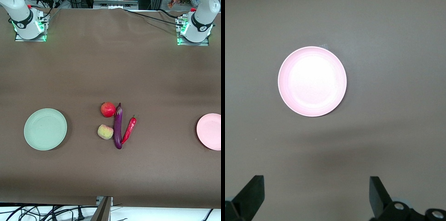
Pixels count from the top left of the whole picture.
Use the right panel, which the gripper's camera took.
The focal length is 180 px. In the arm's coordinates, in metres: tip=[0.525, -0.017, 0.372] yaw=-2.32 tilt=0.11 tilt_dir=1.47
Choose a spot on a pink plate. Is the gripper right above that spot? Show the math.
Pink plate: at (312, 81)
Where the gripper would land: (336, 113)
Gap right in the picture ≈ -0.067 m
Gap up in the picture ≈ 0.095 m
Picture right, in the arm's axes = (cos(yaw), sin(yaw)) = (cos(-2.32), sin(-2.32)) = (-0.681, -0.732)
Picture up, in the arm's axes = (-sin(yaw), cos(yaw)) = (0.732, -0.681)
Move = gap right * picture right + gap up * picture up = -0.067 * (-0.681, -0.732) + 0.095 * (0.732, -0.681) = (0.115, -0.016) m
New position = tip + move = (0.525, -0.017) + (0.115, -0.016) = (0.640, -0.033) m
Length of the move = sqrt(0.115^2 + (-0.016)^2) = 0.116 m
Lined up (within 0.02 m)? 0.116 >= 0.02, so no
